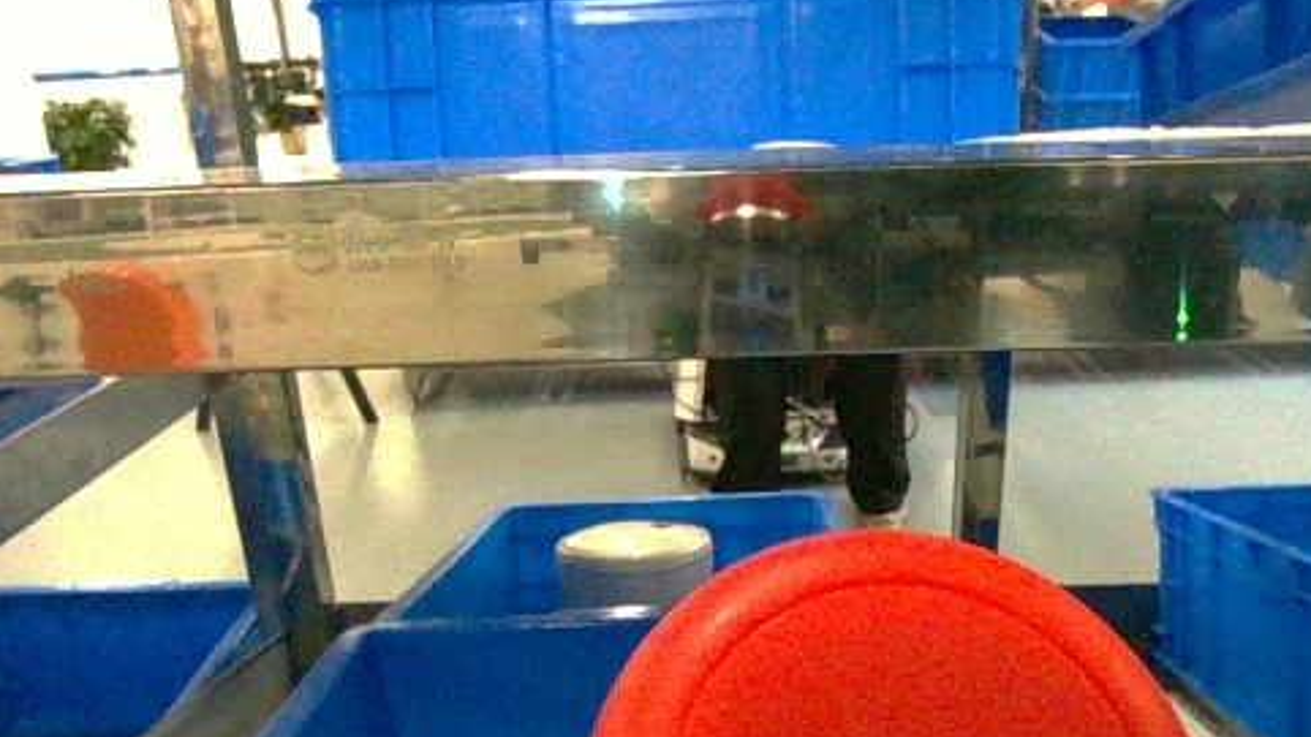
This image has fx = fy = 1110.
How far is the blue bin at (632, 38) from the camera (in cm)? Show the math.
Real span ≈ 40.1 cm
Endpoints: (328, 49), (1021, 26)
Span in pixels = √((1021 - 328)² + (49 - 26)²) = 693 px
Depth = focal length × real span / span in pixels = 1110 × 40.1 / 693 = 64.2 cm
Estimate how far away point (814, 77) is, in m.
0.648
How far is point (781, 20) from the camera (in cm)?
64.0
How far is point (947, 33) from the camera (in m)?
0.638
